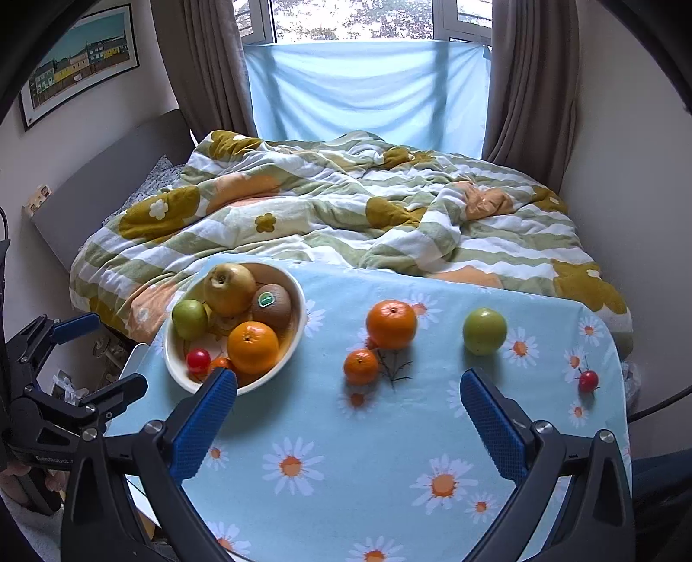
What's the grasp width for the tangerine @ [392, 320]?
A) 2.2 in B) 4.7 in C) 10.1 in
A) 2.2 in
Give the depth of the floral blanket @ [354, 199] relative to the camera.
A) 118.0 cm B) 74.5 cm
B) 74.5 cm
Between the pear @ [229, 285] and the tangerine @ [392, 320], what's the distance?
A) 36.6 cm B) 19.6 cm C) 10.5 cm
B) 19.6 cm
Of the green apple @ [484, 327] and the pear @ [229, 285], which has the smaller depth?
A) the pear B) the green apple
B) the green apple
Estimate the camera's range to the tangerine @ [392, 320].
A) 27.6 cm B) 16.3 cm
A) 27.6 cm
